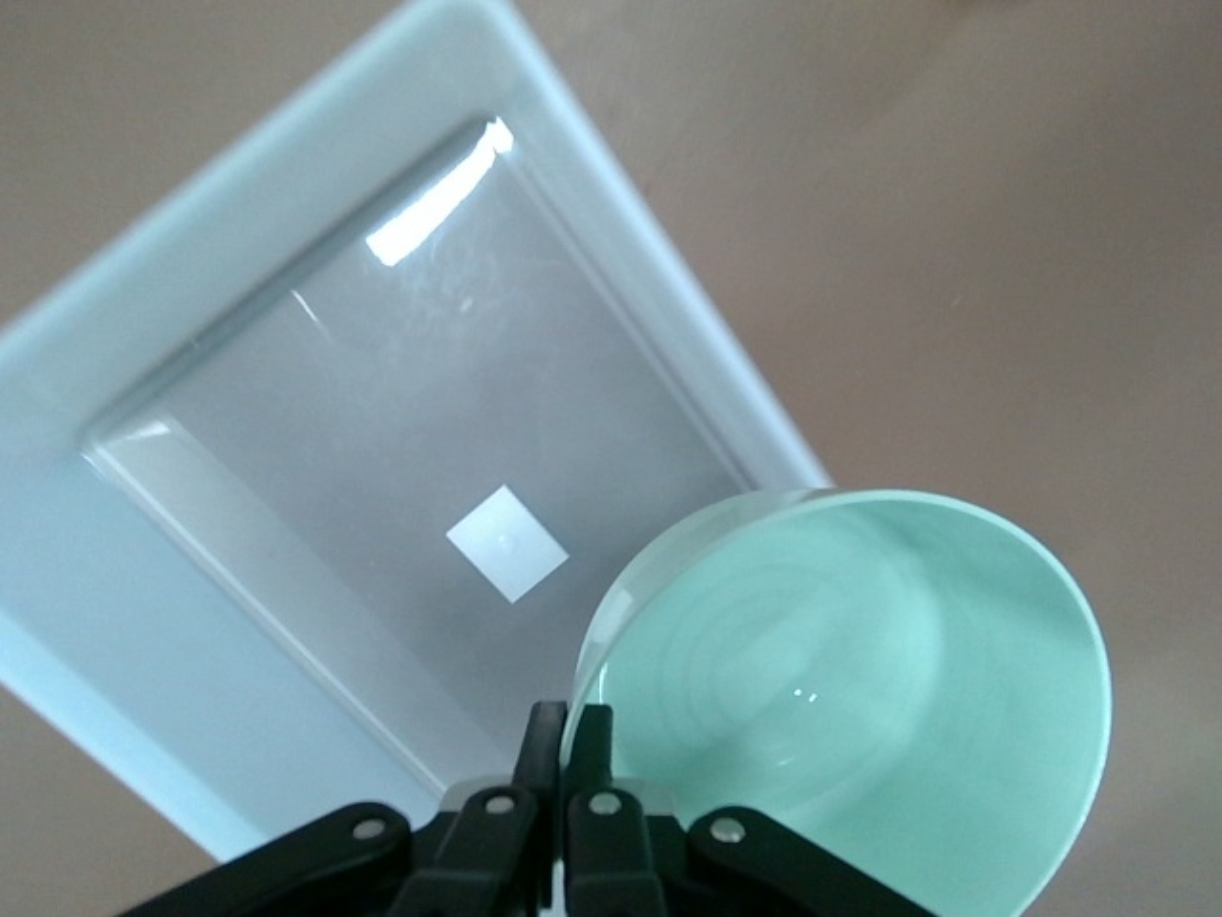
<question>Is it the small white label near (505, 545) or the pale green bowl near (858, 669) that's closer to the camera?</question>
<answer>The pale green bowl.</answer>
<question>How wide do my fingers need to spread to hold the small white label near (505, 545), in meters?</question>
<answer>0.045 m.</answer>
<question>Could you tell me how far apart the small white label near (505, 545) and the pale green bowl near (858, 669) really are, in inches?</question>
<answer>7.3 in.</answer>
